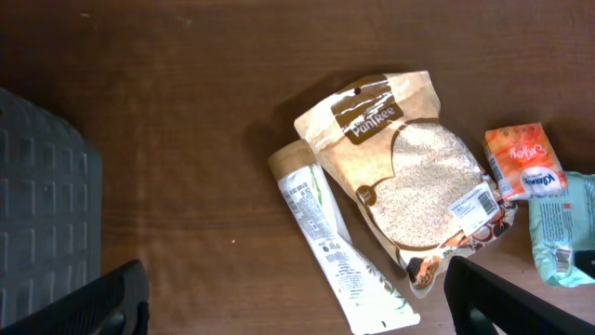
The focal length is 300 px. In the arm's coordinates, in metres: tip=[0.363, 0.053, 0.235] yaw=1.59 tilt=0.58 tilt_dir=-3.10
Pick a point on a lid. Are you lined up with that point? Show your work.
Lid: at (294, 157)
Spot straight below the gripper: (299, 228)
Gap right in the image ≈ -0.005 m
Gap up in the image ≈ 0.070 m
Image right, in the arm's axes = (cos(yaw), sin(yaw)) = (cos(1.59), sin(1.59)) = (-0.019, 1.000)
Image up, in the arm's axes = (-sin(yaw), cos(yaw)) = (-1.000, -0.019)
Move = gap right · image right + gap up · image up = -0.005 · (-0.019, 1.000) + 0.070 · (-1.000, -0.019) = (-0.070, -0.006) m
New position = tip + move = (0.363, 0.053) + (-0.070, -0.006) = (0.293, 0.047) m
Distance to move = √((-0.070)² + (-0.006)²) = 0.070 m
Lined up (within 0.02 m)? 0.070 ≥ 0.02, so no
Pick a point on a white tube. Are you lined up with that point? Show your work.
White tube: at (378, 312)
Spot straight below the gripper: (299, 228)
Gap right in the image ≈ 0.081 m
Gap up in the image ≈ -0.083 m
Image right, in the arm's axes = (cos(yaw), sin(yaw)) = (cos(1.59), sin(1.59)) = (-0.019, 1.000)
Image up, in the arm's axes = (-sin(yaw), cos(yaw)) = (-1.000, -0.019)
Move = gap right · image right + gap up · image up = 0.081 · (-0.019, 1.000) + (-0.083) · (-1.000, -0.019) = (0.081, 0.083) m
New position = tip + move = (0.363, 0.053) + (0.081, 0.083) = (0.444, 0.136) m
Distance to move = √(0.081² + 0.083²) = 0.116 m
Lined up (within 0.02 m)? 0.116 ≥ 0.02, so no
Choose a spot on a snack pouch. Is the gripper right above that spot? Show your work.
Snack pouch: at (561, 213)
Spot straight below the gripper: (299, 228)
Gap right in the image ≈ 0.268 m
Gap up in the image ≈ 0.018 m
Image right, in the arm's axes = (cos(yaw), sin(yaw)) = (cos(1.59), sin(1.59)) = (-0.019, 1.000)
Image up, in the arm's axes = (-sin(yaw), cos(yaw)) = (-1.000, -0.019)
Move = gap right · image right + gap up · image up = 0.268 · (-0.019, 1.000) + 0.018 · (-1.000, -0.019) = (-0.023, 0.268) m
New position = tip + move = (0.363, 0.053) + (-0.023, 0.268) = (0.340, 0.321) m
Distance to move = √((-0.023)² + 0.268²) = 0.269 m
Lined up (within 0.02 m)? 0.269 ≥ 0.02, so no
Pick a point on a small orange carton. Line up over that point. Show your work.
Small orange carton: at (523, 161)
Spot straight below the gripper: (299, 228)
Gap right in the image ≈ 0.232 m
Gap up in the image ≈ 0.071 m
Image right, in the arm's axes = (cos(yaw), sin(yaw)) = (cos(1.59), sin(1.59)) = (-0.019, 1.000)
Image up, in the arm's axes = (-sin(yaw), cos(yaw)) = (-1.000, -0.019)
Move = gap right · image right + gap up · image up = 0.232 · (-0.019, 1.000) + 0.071 · (-1.000, -0.019) = (-0.075, 0.231) m
New position = tip + move = (0.363, 0.053) + (-0.075, 0.231) = (0.288, 0.284) m
Distance to move = √((-0.075)² + 0.231²) = 0.243 m
Lined up before the move (within 0.02 m)? 0.243 ≥ 0.02, so no
